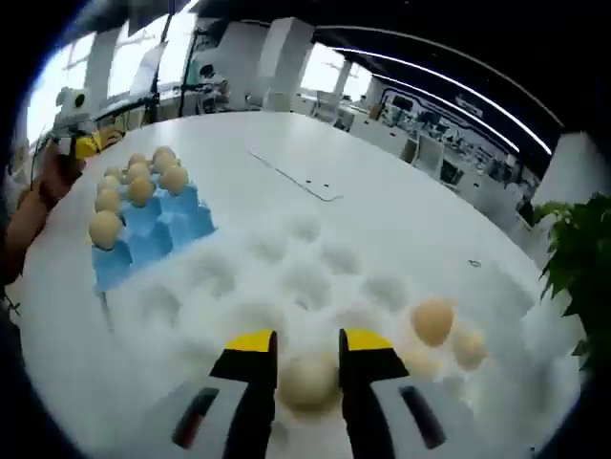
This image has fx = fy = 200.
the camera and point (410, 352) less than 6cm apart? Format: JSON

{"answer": false}

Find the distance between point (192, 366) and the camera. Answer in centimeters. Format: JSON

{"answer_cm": 11.0}

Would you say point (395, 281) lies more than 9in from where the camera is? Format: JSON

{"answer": false}

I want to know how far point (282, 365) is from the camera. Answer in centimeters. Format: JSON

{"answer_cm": 11.3}

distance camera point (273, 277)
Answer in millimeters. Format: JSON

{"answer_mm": 152}

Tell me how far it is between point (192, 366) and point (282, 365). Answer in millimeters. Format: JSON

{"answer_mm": 72}

